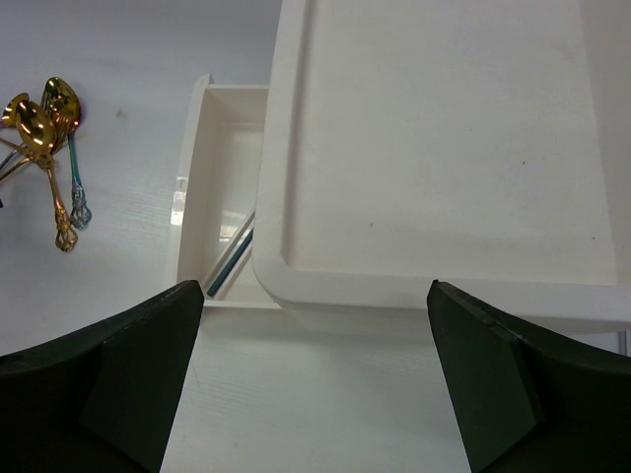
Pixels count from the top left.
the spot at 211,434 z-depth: 38.9 centimetres
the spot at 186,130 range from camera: 40.7 centimetres
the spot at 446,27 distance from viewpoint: 23.0 centimetres
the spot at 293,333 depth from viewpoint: 41.5 centimetres
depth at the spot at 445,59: 22.3 centimetres
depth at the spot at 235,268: 42.9 centimetres
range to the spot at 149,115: 49.9 centimetres
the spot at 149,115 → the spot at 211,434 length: 38.7 centimetres
